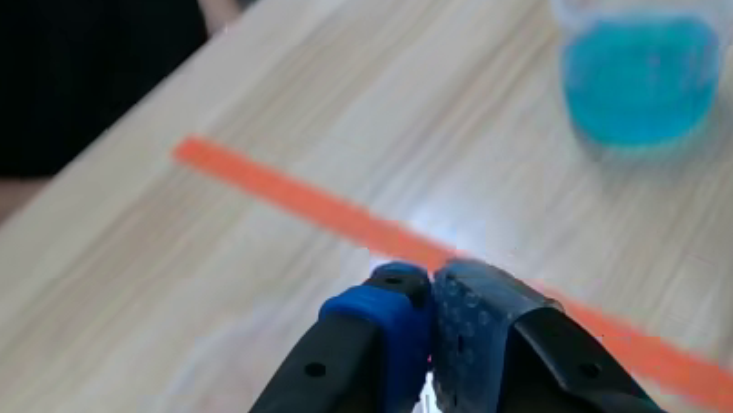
the empty cup at x=195, y=412 camera distance	249 millimetres
object width the blue cup at x=642, y=60	73 millimetres
